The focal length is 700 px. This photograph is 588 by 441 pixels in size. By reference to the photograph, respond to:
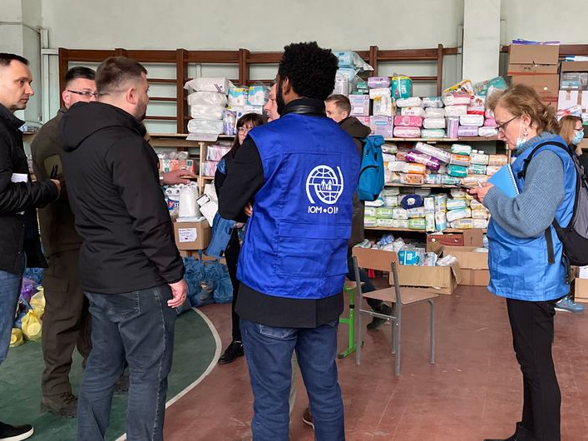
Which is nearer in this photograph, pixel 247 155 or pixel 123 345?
pixel 247 155

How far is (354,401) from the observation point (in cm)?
363

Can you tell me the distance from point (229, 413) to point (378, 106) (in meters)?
4.38

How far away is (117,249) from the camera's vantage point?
242cm

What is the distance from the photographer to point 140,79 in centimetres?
252

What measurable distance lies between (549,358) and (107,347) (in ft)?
5.44

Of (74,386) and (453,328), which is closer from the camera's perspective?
(74,386)

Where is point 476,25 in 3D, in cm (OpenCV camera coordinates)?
(188, -201, 710)

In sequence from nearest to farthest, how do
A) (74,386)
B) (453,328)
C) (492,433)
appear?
(492,433)
(74,386)
(453,328)

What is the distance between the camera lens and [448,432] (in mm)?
3225

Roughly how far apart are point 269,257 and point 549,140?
1.18 metres

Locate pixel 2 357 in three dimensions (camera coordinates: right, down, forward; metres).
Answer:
(-1.16, 0.55, 2.89)

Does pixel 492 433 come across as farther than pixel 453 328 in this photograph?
No

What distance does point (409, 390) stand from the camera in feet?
12.4

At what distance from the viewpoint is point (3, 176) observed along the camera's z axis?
2709mm

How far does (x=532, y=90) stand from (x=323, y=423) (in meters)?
1.54

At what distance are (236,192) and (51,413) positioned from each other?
6.18 feet

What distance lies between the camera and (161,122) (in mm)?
8593

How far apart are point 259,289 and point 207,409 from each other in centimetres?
147

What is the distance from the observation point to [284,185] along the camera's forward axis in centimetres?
217

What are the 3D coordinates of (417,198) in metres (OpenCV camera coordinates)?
(1.26, -0.22, 7.07)

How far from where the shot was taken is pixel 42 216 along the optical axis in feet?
11.0

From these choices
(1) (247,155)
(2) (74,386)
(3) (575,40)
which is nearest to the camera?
(1) (247,155)
